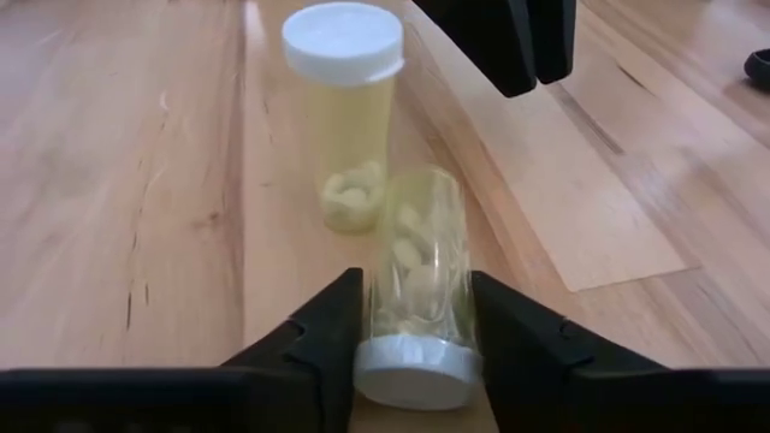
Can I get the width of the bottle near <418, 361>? Maybe 22 millimeters.
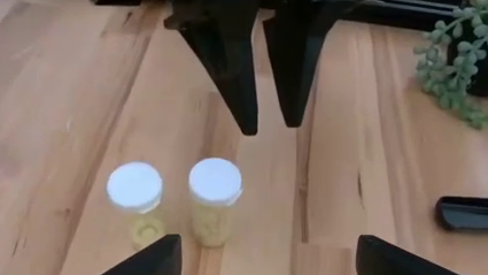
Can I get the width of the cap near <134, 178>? Maybe 26 millimeters.
